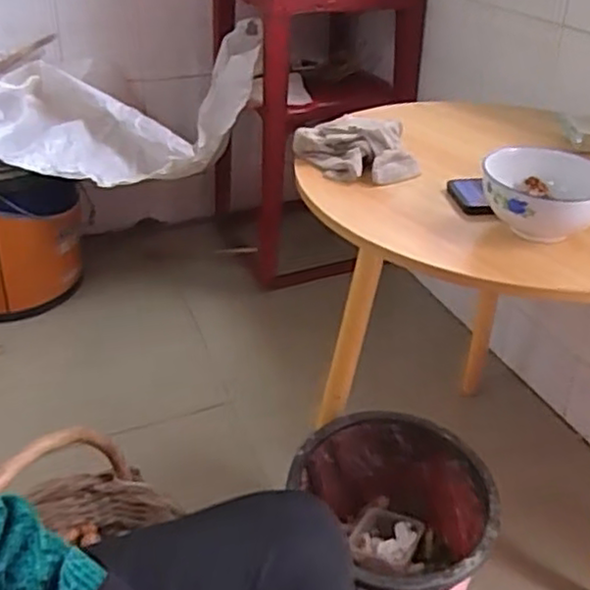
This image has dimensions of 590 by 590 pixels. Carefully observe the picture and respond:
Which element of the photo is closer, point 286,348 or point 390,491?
point 390,491

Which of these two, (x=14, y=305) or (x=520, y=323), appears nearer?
(x=520, y=323)

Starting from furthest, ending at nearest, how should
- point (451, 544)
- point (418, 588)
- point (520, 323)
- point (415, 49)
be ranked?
point (415, 49)
point (520, 323)
point (451, 544)
point (418, 588)

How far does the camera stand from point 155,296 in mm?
1793

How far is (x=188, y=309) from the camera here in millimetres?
1737

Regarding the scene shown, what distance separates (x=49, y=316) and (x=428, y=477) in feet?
3.599

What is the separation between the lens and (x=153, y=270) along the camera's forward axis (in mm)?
1885

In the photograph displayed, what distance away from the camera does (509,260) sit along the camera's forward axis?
710mm

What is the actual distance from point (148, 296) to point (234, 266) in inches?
9.86

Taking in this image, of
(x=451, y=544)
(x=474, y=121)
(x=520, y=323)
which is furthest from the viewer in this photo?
(x=520, y=323)

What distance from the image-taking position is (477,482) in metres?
0.960

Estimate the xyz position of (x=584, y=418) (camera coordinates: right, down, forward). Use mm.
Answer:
(578, 235, 1374)

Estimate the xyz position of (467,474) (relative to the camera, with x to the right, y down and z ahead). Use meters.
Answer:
(0.243, 0.240, 0.987)

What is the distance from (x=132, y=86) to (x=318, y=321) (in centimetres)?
85.5

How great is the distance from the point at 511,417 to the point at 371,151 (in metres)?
0.817

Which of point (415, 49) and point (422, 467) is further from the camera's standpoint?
point (415, 49)

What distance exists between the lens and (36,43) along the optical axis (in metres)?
1.699

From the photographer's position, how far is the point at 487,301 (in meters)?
1.364

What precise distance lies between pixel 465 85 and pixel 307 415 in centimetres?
79.5

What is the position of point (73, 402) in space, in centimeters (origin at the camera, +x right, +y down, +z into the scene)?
(-45.1, 20.5, 149.8)

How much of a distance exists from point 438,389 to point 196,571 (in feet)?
3.411

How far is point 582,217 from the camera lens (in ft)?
2.245

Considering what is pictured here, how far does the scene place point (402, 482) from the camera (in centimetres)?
106.6
